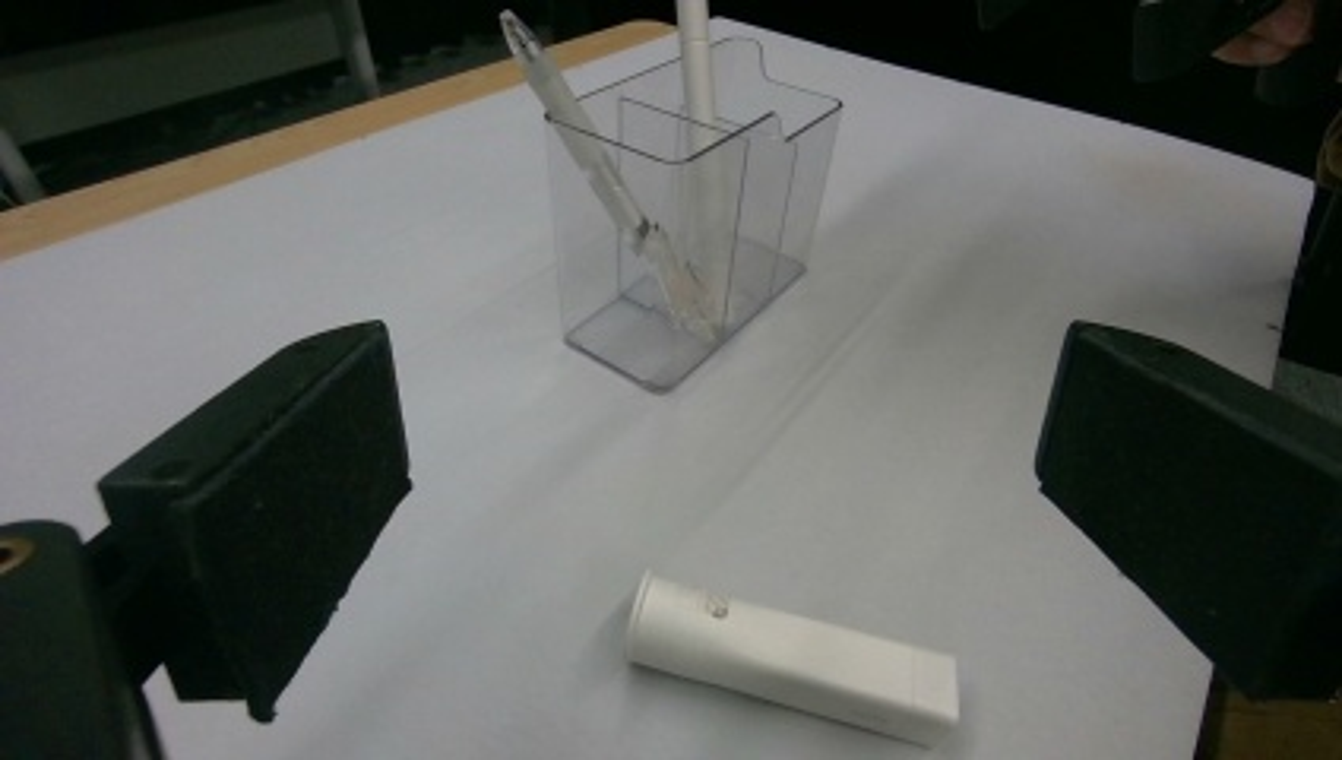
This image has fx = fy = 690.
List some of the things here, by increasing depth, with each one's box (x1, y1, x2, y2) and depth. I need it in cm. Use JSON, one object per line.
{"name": "white cylindrical stick", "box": [677, 0, 734, 326], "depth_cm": 25.2}
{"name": "white pen", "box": [500, 10, 718, 342], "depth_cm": 25.6}
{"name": "clear plastic pen holder", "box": [548, 38, 842, 393], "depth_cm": 25.8}

